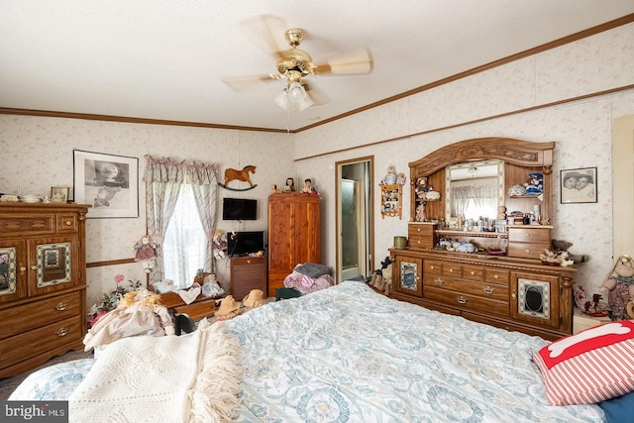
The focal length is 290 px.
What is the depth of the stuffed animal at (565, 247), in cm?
251.4
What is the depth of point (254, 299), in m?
3.661
